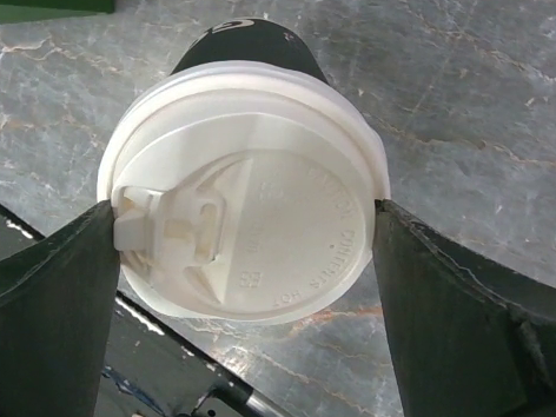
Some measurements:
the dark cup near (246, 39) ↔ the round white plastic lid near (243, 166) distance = 78 mm
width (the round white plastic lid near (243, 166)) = 78 mm
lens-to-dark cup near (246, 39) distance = 196 mm
